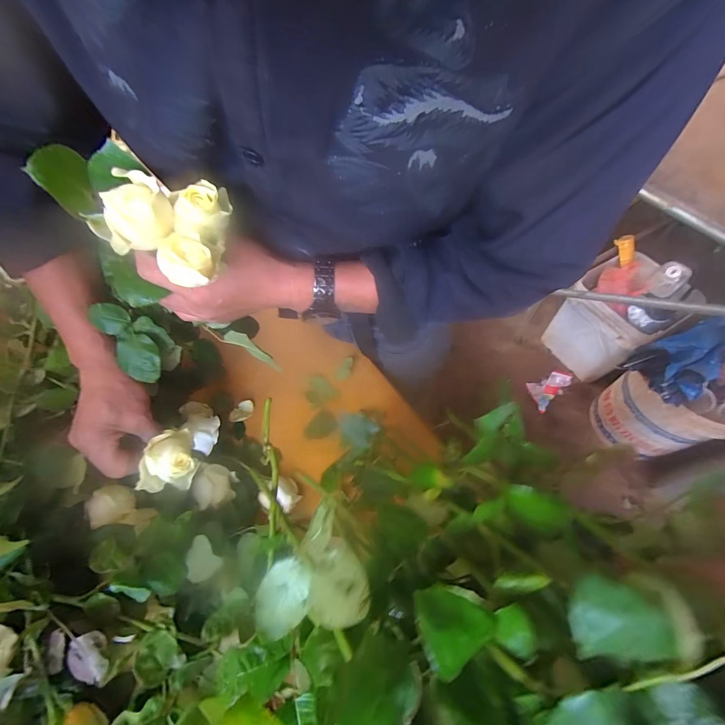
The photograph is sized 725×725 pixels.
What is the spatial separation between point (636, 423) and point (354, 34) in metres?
1.244

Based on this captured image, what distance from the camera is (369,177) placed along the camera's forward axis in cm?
19.8

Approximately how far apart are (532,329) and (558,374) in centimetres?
25.3

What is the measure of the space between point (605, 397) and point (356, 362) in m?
1.035

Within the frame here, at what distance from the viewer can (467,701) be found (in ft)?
0.535

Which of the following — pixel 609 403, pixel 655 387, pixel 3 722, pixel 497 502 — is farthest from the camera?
pixel 609 403

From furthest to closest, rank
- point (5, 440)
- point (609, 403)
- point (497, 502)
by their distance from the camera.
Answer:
point (609, 403), point (5, 440), point (497, 502)

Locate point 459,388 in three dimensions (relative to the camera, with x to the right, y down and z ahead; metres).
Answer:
(0.377, 0.100, 1.295)

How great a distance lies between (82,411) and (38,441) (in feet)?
0.315

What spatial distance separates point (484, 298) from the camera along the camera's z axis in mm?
299

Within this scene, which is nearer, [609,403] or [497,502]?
[497,502]

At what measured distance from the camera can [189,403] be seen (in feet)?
1.632

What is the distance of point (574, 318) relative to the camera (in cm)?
117.8

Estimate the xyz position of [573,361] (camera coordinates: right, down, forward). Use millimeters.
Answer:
(802, -5, 1264)

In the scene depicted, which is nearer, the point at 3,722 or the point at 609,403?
the point at 3,722

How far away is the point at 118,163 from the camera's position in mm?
246

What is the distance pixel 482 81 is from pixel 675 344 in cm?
108.1

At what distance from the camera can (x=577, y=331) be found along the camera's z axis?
1.193 m

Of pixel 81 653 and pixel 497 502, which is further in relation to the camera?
pixel 81 653

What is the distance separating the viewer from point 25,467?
35.8 cm

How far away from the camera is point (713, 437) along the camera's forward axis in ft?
2.953

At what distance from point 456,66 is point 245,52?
9.9cm

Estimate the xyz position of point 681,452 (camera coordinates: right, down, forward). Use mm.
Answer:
(973, 274, 1015)
